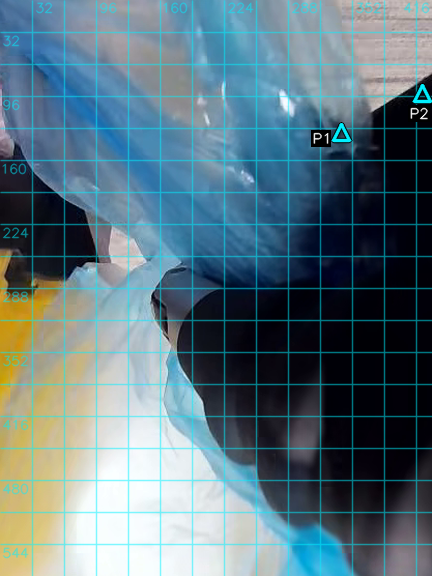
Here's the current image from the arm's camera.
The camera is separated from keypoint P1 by ten centimetres.
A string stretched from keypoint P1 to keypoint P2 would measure three centimetres.
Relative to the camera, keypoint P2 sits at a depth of seven centimetres.
